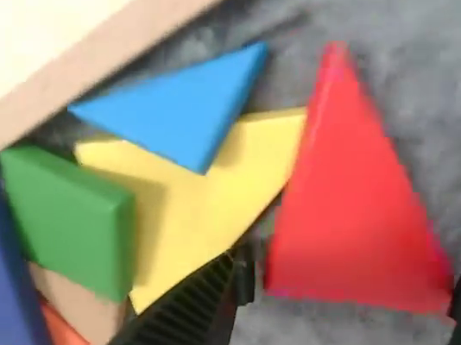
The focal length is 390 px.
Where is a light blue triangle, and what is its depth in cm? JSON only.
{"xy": [184, 106], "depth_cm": 8.7}
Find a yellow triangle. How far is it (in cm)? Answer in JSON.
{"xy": [215, 202], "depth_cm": 10.8}
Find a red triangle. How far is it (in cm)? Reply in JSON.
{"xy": [352, 210], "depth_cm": 10.5}
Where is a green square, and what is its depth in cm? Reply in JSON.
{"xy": [68, 213], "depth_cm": 9.8}
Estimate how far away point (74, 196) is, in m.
0.095
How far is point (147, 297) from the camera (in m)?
0.122
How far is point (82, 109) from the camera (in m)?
0.089
